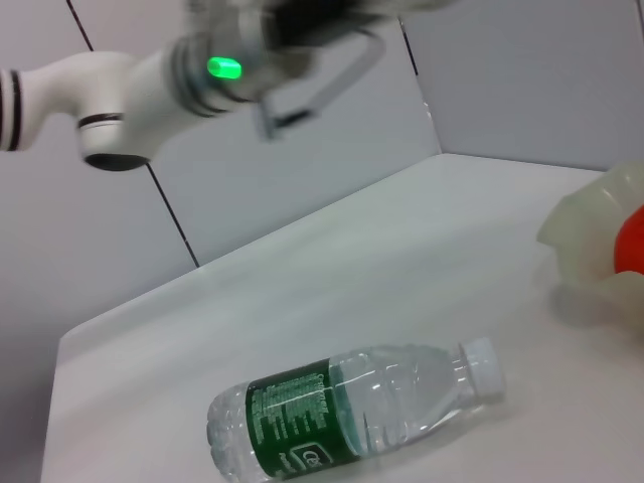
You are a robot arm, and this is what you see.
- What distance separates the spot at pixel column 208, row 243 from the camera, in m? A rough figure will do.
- 0.87 meters
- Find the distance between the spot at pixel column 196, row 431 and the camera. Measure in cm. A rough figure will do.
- 47 centimeters
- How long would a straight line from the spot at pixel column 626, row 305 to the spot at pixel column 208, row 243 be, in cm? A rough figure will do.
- 61 centimeters
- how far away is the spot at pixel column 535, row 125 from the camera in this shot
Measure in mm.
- 713 millimeters
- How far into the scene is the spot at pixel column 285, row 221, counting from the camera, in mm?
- 900 millimeters
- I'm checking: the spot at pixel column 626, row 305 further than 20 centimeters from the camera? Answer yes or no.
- yes
